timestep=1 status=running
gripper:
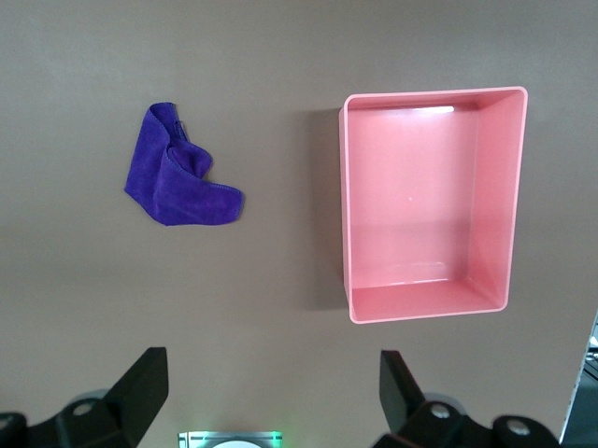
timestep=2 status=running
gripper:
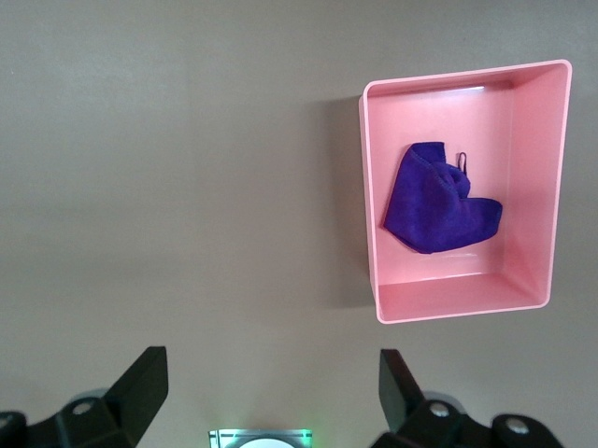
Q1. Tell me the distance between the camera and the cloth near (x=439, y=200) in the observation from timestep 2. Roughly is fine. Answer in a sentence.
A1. The z-distance from the camera to the cloth near (x=439, y=200) in the observation from timestep 2 is 52 centimeters.

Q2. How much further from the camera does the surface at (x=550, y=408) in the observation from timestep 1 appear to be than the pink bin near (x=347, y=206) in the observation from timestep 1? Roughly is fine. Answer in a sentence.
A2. The depth gap between the pink bin near (x=347, y=206) in the observation from timestep 1 and the farther surface at (x=550, y=408) in the observation from timestep 1 is 23 centimeters.

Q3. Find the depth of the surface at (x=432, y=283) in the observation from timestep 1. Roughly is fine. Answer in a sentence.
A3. The z-distance from the camera to the surface at (x=432, y=283) in the observation from timestep 1 is 62 centimeters.

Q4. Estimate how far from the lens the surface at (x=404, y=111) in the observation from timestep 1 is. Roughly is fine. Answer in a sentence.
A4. From where the picture was taken, the surface at (x=404, y=111) in the observation from timestep 1 is about 55 centimeters away.

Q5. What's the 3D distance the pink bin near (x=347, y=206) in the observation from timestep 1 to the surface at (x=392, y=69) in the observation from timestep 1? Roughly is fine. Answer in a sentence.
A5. The estimated distance from the surface at (x=392, y=69) in the observation from timestep 1 to the pink bin near (x=347, y=206) in the observation from timestep 1 is 23 centimeters.

